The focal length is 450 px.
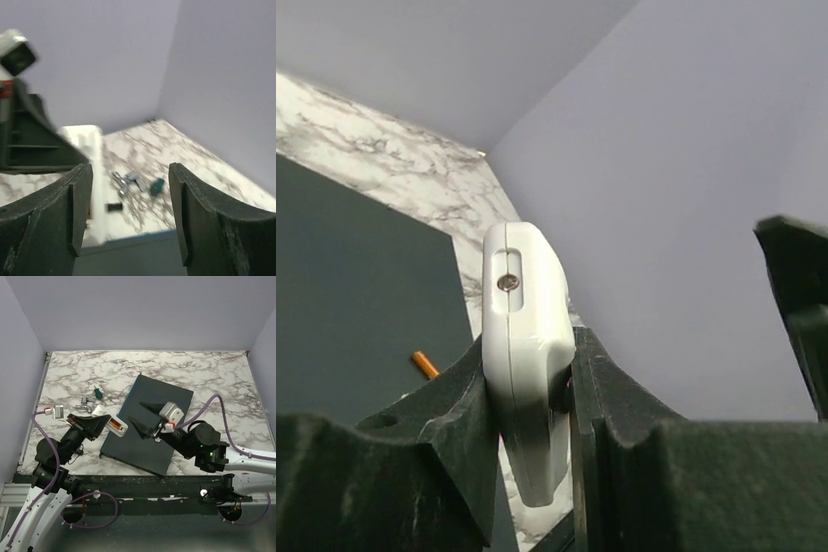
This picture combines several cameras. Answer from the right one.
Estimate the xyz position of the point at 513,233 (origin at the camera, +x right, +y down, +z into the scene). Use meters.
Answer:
(-0.010, -0.011, 0.114)

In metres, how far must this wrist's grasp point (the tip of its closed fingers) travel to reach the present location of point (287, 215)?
0.394

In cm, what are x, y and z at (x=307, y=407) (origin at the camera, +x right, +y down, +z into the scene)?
(-18.6, 10.0, 34.2)

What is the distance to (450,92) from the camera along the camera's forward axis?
0.864 meters

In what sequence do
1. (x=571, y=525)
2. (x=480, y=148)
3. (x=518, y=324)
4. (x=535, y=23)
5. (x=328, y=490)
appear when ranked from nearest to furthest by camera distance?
(x=328, y=490), (x=518, y=324), (x=571, y=525), (x=535, y=23), (x=480, y=148)

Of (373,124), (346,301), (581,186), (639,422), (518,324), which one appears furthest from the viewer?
(581,186)

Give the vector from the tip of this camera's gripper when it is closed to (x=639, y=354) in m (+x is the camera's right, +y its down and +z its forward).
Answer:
(0.178, 0.136, 0.738)

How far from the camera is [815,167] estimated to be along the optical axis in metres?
0.742

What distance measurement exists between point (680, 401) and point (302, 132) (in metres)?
0.759

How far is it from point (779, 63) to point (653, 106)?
22.8 centimetres

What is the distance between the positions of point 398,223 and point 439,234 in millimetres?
68

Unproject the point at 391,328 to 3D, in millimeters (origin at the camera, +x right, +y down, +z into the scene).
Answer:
(-161, 53, 454)

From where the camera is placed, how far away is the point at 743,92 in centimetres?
80.2

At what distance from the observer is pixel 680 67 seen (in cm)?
85.9

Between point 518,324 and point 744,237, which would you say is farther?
point 744,237

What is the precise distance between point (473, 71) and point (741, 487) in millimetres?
923

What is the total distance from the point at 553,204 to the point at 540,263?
0.897 metres

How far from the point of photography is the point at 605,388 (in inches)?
3.69

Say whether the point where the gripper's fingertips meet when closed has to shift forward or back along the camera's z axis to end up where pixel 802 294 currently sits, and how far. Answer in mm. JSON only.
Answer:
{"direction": "forward", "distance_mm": 84}

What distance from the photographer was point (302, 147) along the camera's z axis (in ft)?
1.913

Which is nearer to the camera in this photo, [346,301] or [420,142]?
[346,301]

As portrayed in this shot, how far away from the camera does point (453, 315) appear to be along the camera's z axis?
1.776 ft

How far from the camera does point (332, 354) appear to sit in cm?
38.6

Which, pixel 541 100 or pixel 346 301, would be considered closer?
pixel 346 301

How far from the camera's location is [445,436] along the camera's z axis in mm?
67

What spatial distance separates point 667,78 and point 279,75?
2.169 ft

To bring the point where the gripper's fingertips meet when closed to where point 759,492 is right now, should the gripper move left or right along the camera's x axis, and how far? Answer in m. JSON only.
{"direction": "right", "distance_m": 0.017}
